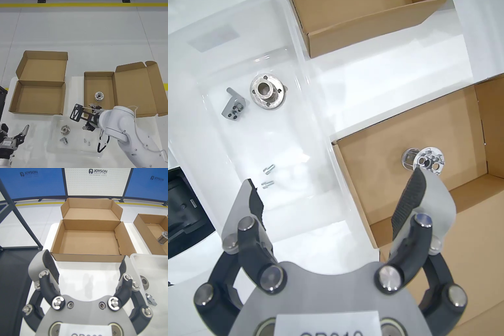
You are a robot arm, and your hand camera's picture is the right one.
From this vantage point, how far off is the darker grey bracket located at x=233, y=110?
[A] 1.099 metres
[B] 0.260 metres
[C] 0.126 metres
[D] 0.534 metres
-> B
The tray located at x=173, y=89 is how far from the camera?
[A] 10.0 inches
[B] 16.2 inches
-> A
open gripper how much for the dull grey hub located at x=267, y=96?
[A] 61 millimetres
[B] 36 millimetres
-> A
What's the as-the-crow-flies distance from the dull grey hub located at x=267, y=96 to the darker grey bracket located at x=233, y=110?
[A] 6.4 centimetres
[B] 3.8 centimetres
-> A
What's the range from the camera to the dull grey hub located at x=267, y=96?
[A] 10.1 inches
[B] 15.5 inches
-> A
